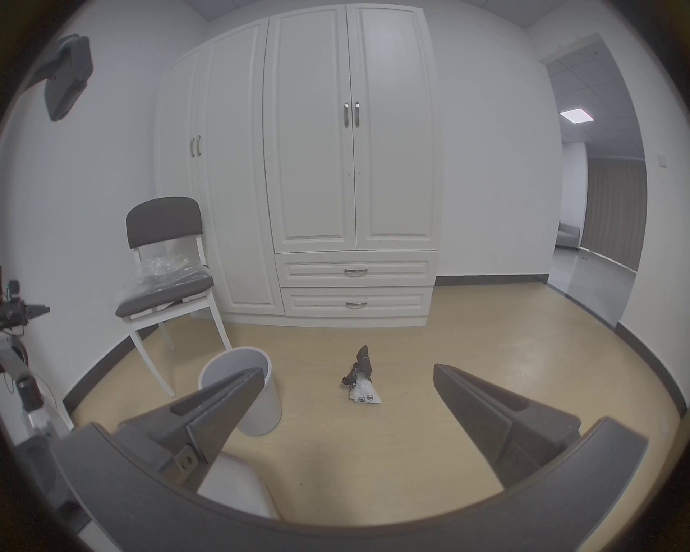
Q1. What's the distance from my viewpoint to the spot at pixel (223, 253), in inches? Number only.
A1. 35.1

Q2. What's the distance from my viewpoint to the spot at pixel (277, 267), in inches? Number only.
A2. 35.7

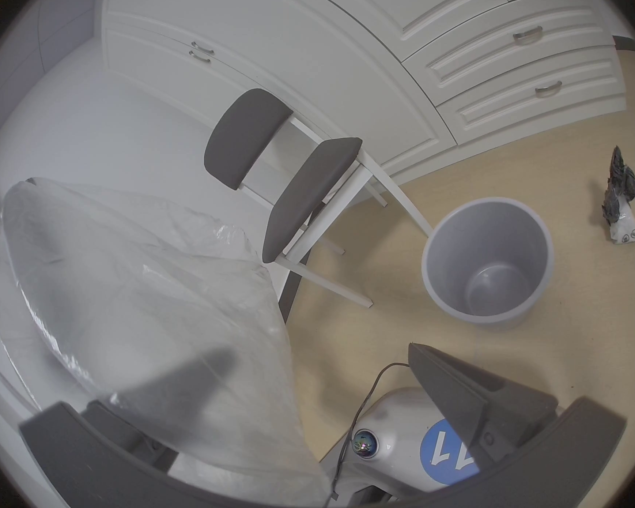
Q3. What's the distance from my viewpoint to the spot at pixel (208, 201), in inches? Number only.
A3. 35.9

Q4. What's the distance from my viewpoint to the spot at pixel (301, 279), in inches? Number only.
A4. 48.5

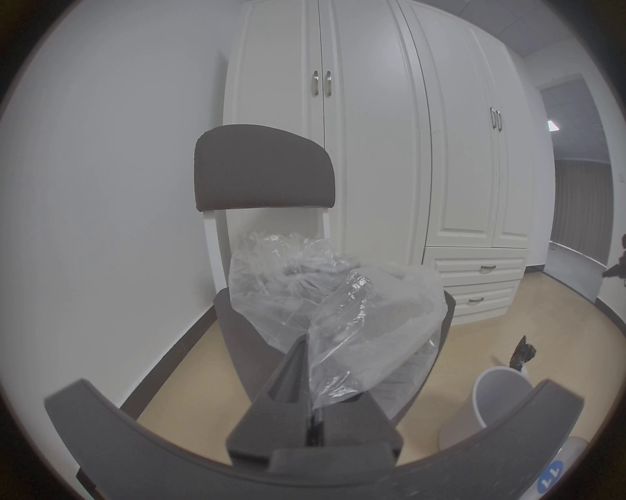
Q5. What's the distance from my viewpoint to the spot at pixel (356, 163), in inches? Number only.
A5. 21.0

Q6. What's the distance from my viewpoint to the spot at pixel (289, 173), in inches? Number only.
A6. 15.7

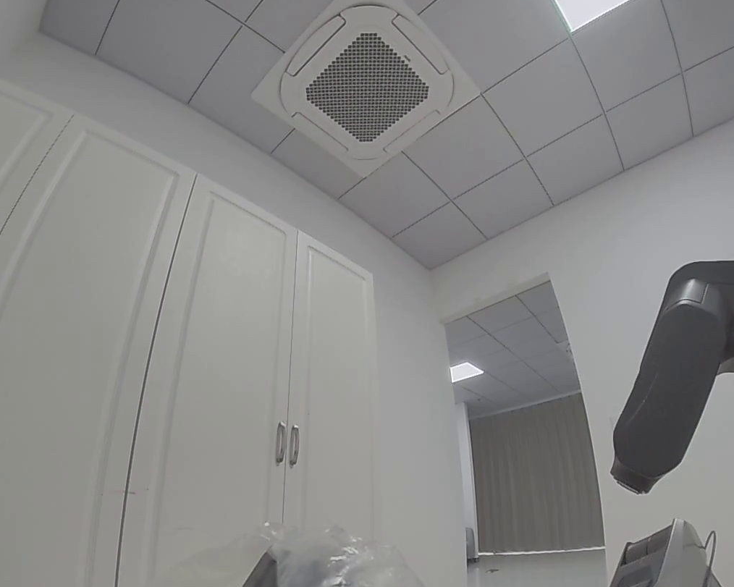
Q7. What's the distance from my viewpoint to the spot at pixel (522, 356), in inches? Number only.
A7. 200.4

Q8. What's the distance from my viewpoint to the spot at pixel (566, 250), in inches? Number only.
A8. 103.9

